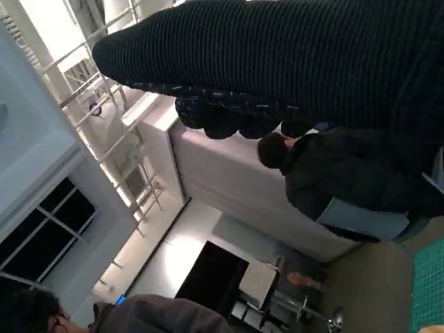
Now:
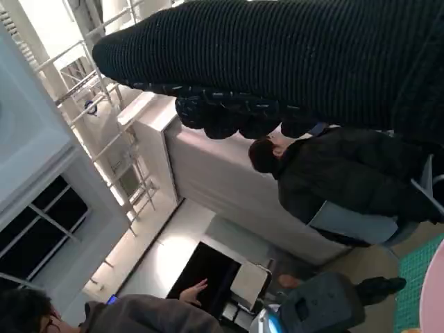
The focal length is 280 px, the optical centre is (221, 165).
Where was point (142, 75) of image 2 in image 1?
on the gripper
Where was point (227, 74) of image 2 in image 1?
on the gripper
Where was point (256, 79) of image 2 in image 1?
on the gripper
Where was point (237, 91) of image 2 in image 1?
on the gripper
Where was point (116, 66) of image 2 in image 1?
on the gripper
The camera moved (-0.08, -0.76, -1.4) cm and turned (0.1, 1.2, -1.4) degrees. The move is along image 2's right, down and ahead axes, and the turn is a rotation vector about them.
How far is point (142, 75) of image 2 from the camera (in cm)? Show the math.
In image 1: it moves with the camera, so can't triangulate
Estimated depth: about 7.8 cm
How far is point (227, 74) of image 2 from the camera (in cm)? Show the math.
In image 1: it moves with the camera, so can't triangulate
Estimated depth: about 6.8 cm
